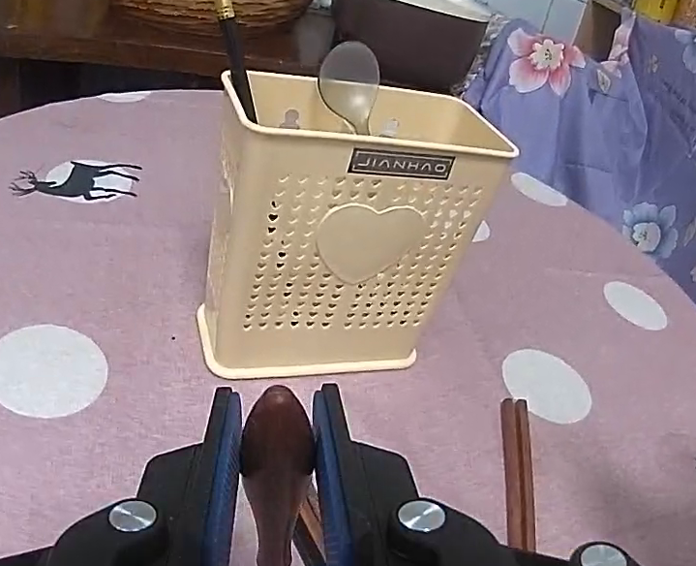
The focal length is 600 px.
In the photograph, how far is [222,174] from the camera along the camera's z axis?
11.23 inches

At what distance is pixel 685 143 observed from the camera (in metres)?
0.97

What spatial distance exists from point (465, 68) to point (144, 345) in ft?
2.35

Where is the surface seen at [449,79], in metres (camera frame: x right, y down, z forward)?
(0.161, -0.307, 0.865)

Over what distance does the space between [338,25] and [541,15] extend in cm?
71.7

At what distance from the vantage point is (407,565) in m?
0.07

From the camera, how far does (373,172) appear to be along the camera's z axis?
10.42 inches

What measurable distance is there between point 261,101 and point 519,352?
0.827ft

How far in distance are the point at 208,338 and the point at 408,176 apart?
6.09 inches

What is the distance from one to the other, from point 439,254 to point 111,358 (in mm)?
191

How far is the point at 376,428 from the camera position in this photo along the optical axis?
1.077ft

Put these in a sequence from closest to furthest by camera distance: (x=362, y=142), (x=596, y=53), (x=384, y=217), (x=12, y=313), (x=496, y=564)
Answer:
(x=496, y=564) → (x=362, y=142) → (x=384, y=217) → (x=12, y=313) → (x=596, y=53)

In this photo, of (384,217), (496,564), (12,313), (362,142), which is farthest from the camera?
(12,313)

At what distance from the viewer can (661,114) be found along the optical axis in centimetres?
103.3

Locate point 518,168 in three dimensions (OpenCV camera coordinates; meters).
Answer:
(0.267, -0.174, 0.886)

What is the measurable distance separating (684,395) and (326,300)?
0.32 m

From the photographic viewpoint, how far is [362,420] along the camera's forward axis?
1.085 ft

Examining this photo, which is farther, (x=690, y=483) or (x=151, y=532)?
(x=690, y=483)

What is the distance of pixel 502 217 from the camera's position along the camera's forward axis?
1.895 feet

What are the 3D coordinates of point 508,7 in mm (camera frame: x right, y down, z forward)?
(393, -636, 1257)

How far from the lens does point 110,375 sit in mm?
305

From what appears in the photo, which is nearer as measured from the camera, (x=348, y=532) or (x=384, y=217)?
(x=348, y=532)

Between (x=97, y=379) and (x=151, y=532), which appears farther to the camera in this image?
(x=97, y=379)
